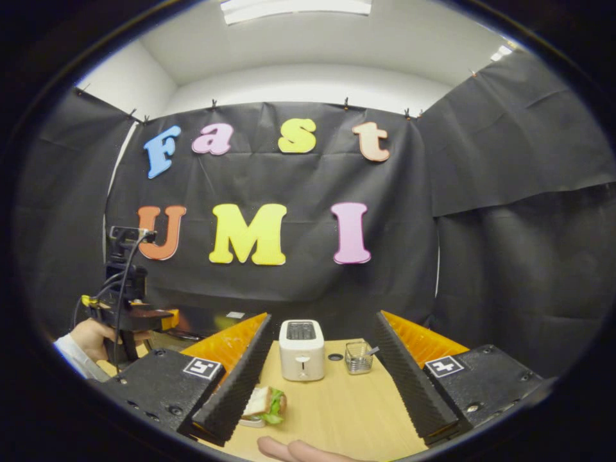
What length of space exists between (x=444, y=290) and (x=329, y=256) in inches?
23.85

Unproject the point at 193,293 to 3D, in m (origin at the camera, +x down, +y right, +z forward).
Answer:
(0.337, -0.556, 0.845)

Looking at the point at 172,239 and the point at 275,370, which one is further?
the point at 172,239

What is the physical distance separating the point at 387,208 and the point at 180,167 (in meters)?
1.120

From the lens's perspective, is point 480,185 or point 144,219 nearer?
point 480,185

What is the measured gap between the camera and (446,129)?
755 millimetres

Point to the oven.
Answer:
(204, 321)

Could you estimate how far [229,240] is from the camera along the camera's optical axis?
0.908 metres

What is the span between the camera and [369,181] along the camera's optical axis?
0.950 m

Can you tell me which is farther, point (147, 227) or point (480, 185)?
point (147, 227)

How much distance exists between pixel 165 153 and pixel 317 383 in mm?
1440

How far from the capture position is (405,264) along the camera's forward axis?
895mm

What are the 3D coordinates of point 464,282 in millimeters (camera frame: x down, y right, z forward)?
(249, 678, 680)

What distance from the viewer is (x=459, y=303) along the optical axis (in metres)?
0.680

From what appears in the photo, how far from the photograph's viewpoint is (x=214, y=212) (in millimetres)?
920

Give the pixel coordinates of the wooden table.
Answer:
[339,410]

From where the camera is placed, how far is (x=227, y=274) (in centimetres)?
87.9

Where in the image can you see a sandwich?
(264, 404)

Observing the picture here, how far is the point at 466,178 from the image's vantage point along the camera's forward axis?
0.679 metres

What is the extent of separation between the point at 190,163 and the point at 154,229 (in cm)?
44.3
